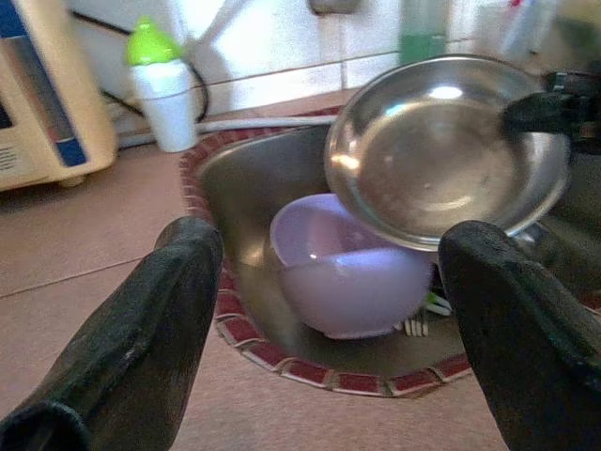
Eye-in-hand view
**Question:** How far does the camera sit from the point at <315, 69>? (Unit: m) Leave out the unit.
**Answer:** 0.486

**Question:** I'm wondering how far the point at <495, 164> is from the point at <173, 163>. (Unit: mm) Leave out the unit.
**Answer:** 279

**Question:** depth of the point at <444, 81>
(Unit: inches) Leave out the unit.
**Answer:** 12.9

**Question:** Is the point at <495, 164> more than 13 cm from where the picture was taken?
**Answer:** Yes.

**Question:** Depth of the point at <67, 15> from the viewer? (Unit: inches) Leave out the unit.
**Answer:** 11.6

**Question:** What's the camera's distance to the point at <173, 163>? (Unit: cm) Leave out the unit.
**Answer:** 35.0

